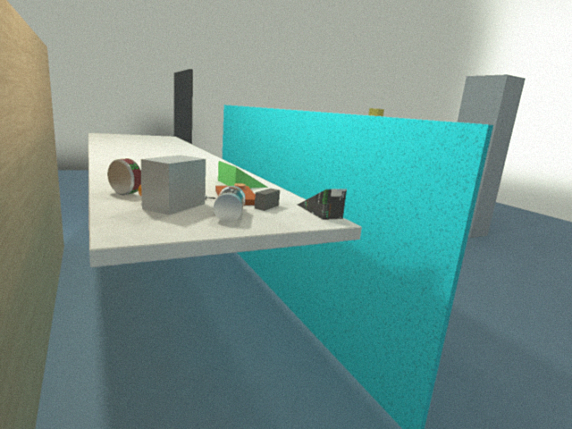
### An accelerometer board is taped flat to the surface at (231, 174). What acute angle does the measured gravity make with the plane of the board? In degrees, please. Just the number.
0

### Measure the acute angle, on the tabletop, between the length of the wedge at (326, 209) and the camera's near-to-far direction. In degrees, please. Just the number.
26

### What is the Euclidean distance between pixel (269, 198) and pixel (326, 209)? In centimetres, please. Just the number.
14

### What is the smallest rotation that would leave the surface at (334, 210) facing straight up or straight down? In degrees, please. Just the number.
90

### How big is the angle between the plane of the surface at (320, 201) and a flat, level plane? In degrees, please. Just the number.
89

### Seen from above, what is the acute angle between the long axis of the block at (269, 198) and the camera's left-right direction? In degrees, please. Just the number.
62

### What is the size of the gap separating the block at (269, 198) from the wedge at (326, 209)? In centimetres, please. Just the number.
5

